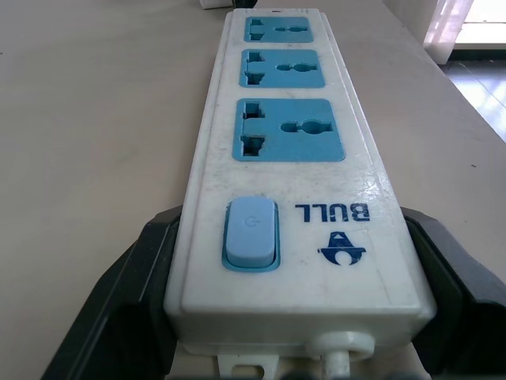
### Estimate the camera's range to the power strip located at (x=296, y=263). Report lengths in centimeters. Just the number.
6.7

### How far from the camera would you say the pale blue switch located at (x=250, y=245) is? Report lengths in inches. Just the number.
2.6

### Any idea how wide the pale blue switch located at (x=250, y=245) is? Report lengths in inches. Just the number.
0.4

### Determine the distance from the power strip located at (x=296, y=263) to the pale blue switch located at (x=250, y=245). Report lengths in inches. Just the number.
0.4

